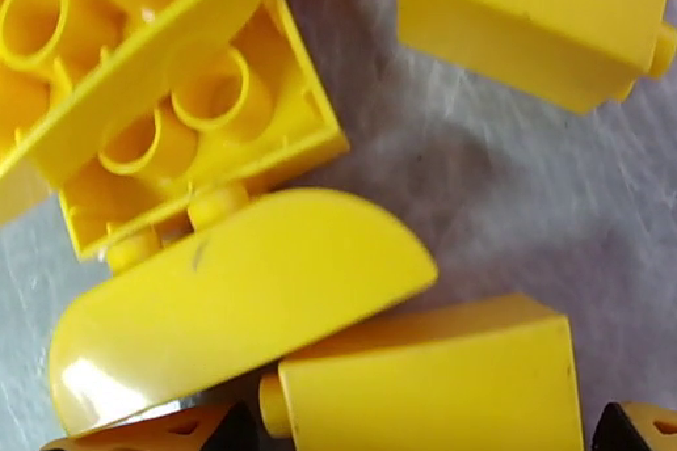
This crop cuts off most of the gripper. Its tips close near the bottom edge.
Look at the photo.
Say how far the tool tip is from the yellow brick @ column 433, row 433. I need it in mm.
29 mm

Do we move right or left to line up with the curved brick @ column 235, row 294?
Left

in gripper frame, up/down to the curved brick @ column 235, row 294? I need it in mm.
39 mm up

